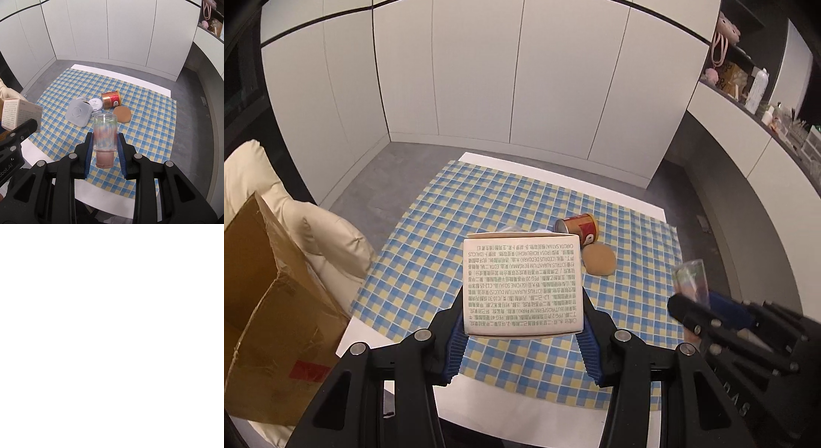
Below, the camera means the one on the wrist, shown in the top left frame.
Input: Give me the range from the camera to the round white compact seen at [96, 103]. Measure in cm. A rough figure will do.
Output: 38cm
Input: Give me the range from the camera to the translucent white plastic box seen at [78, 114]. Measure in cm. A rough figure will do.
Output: 33cm
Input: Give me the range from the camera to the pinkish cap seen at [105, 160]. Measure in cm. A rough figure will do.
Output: 10cm
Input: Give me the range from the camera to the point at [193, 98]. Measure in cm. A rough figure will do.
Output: 101cm
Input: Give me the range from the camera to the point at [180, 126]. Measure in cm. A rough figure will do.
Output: 83cm
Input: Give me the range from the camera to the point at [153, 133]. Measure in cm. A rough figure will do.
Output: 33cm
